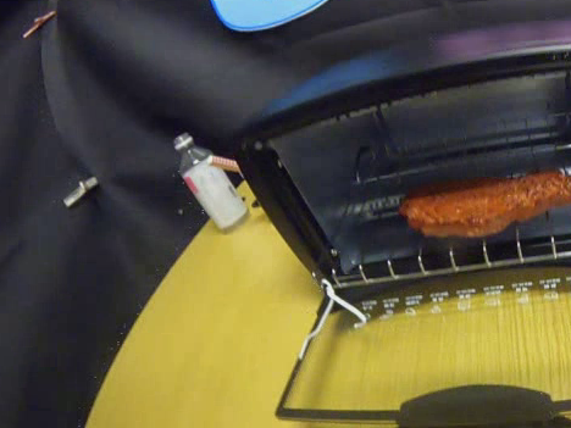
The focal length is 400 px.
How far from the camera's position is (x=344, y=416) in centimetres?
22.1

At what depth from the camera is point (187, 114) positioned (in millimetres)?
892

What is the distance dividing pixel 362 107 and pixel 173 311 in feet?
1.53

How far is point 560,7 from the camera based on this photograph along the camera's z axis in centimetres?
54.6

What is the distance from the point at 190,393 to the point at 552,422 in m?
0.35

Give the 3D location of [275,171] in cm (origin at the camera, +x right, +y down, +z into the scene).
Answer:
(-0.9, -3.3, 27.7)

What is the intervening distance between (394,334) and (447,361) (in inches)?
2.19

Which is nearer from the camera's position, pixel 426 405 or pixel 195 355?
pixel 426 405

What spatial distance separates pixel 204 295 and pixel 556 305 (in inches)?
17.48

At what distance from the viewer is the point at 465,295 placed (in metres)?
0.28

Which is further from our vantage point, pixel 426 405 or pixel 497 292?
pixel 497 292

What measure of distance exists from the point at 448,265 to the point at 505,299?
0.05 metres

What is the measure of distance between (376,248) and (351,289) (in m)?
0.04

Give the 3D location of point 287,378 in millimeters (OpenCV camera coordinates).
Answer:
(-7, 150, 307)

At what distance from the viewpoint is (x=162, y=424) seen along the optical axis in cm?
37.1

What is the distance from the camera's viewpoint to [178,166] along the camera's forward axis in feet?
3.15

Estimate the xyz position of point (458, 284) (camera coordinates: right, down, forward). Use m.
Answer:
(0.135, 0.063, 0.288)

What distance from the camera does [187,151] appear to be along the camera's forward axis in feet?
1.99

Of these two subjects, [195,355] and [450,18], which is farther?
[450,18]

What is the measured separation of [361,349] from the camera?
0.29 meters

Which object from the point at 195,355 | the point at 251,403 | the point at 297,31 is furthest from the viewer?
the point at 297,31

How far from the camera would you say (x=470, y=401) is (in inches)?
7.02

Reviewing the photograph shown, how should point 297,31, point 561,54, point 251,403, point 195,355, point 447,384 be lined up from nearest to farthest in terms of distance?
point 561,54 < point 447,384 < point 251,403 < point 195,355 < point 297,31
